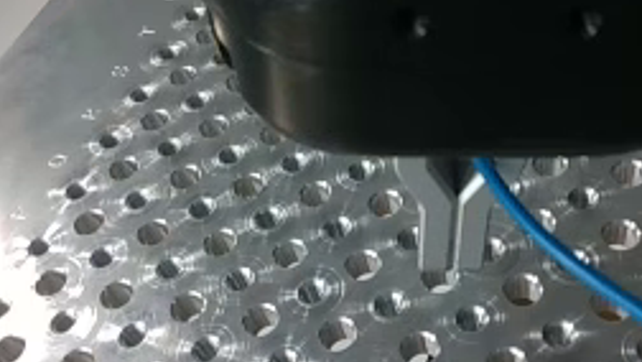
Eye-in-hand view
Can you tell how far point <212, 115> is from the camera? around 24.1 cm
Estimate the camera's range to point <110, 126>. around 24.8 cm
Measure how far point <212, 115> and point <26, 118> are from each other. around 6.3 cm
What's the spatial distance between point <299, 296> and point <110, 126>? around 9.4 cm
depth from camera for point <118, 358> around 19.1 cm
